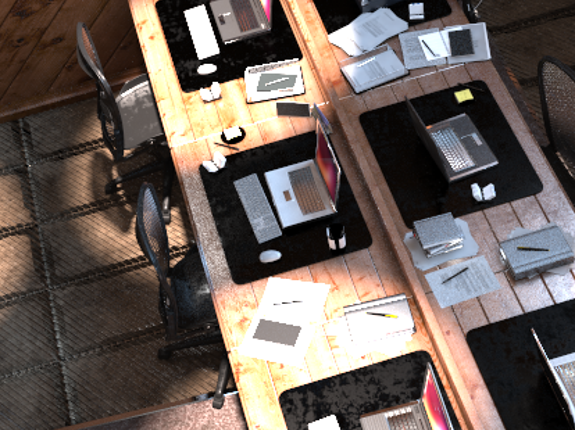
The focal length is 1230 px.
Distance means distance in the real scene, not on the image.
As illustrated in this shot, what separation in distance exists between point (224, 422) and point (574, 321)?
72.4 inches

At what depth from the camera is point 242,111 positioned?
651 centimetres

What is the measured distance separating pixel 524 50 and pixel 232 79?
1996mm

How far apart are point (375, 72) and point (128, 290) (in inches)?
70.7

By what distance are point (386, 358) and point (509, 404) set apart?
1.88 ft

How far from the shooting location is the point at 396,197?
5.95 meters

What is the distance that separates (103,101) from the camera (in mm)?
6642

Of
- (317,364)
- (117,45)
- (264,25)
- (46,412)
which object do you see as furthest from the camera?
(117,45)

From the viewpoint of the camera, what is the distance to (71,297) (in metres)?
6.80

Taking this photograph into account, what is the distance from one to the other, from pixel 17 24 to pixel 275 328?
2.96m

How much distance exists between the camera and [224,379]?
6.19 meters

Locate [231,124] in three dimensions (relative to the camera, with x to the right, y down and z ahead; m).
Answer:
(-0.29, -0.47, 6.46)

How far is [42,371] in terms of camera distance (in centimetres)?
649

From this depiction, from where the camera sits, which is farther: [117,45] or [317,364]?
[117,45]

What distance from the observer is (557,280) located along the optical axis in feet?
18.0

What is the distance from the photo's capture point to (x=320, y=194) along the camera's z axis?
19.6ft

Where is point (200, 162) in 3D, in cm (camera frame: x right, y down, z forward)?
(-44, -26, 630)

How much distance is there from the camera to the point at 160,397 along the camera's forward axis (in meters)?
6.28

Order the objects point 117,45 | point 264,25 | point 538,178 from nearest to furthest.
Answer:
point 538,178, point 264,25, point 117,45

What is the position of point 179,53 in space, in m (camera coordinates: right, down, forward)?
(-0.60, -0.89, 6.89)

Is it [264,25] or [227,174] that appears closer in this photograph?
[227,174]

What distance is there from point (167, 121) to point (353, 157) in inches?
41.9

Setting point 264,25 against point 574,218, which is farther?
point 264,25
